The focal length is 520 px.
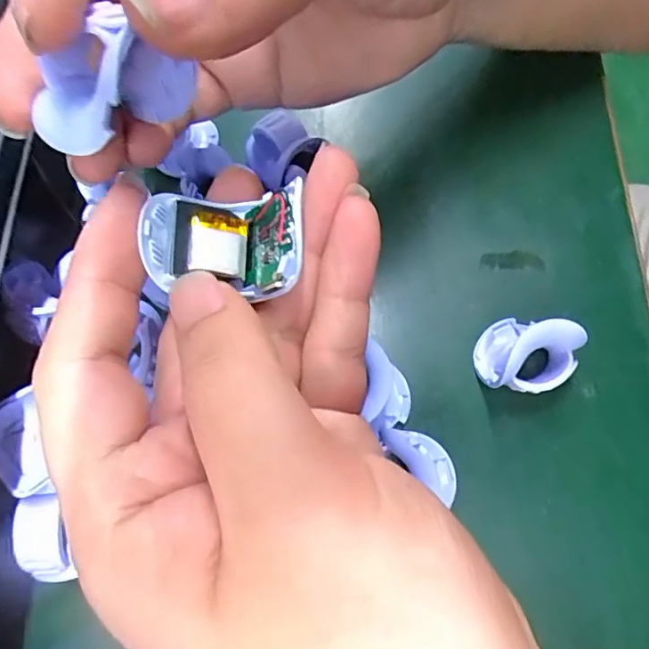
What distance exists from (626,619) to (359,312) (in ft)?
0.50

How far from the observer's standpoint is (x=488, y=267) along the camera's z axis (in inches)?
9.18

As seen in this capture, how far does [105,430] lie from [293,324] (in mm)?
54

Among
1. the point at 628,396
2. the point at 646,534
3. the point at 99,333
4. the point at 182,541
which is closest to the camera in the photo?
the point at 182,541

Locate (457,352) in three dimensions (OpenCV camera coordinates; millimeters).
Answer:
(57, 12, 224)

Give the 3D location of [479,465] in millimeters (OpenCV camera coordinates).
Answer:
(61, 55, 203)

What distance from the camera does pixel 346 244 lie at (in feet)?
0.44

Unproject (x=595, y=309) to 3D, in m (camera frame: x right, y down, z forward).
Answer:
(0.116, -0.006, 0.225)

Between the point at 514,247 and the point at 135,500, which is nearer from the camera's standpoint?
the point at 135,500

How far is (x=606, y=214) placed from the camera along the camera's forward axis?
0.24 meters

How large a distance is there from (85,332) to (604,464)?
193 mm

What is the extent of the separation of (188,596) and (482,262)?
0.617 ft

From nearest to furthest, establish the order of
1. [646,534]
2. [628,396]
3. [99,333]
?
[99,333]
[646,534]
[628,396]

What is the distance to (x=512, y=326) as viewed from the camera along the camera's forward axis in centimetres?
22.0

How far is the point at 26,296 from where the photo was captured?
19.3cm

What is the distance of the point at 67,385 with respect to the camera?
116 mm

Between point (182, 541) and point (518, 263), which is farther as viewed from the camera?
point (518, 263)

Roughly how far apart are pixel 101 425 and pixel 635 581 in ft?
0.63

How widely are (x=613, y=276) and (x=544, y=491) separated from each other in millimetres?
100

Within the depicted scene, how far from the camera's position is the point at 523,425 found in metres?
0.21

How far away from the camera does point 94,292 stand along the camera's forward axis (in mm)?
125

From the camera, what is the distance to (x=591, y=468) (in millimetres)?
204
